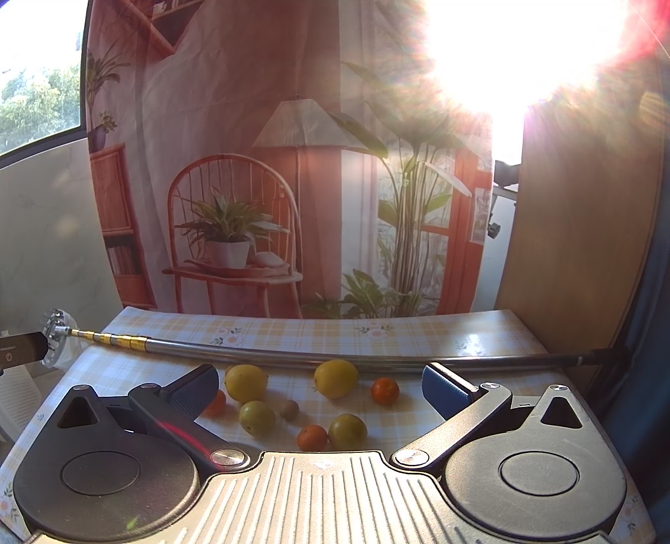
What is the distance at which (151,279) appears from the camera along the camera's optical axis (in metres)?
0.96

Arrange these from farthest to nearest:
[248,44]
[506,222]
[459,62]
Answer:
[506,222], [248,44], [459,62]

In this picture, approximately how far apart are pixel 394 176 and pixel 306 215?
0.811 feet

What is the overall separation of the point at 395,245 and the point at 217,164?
52.1 cm

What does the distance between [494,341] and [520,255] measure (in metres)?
0.21

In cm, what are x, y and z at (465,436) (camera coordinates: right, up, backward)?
(3.5, -3.4, -6.4)

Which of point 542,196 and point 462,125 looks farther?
point 462,125

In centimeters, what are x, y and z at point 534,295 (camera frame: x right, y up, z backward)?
(46.0, -0.6, -56.5)

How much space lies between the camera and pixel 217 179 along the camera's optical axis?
777mm

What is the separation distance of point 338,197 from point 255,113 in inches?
12.05

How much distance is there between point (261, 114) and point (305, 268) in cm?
43.8

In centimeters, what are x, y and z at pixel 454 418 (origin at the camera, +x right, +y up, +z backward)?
(3.4, -3.3, -7.2)

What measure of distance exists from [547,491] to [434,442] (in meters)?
0.03

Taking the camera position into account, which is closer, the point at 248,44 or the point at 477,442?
the point at 477,442

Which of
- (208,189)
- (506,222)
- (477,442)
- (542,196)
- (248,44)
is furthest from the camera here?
(506,222)

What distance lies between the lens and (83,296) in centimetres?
108.8

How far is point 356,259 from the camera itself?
841mm

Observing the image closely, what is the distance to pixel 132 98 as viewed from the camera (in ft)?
2.21

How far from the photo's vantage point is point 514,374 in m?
0.44

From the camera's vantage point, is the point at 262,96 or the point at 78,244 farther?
the point at 78,244

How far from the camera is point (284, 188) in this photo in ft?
2.53

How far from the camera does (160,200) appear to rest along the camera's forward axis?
2.706 ft

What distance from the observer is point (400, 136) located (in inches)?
26.16
